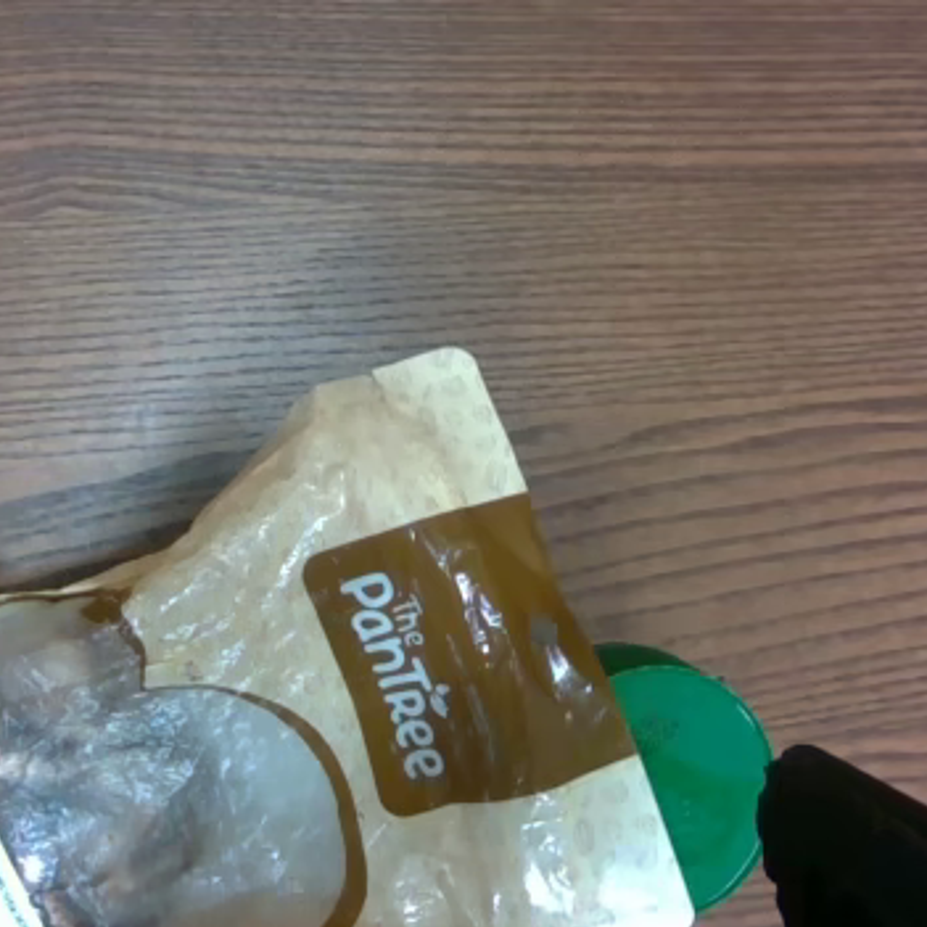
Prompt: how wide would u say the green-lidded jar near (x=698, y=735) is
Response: 0.031 m

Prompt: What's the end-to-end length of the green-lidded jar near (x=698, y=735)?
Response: 0.058 m

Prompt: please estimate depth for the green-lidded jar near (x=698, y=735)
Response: 0.210 m

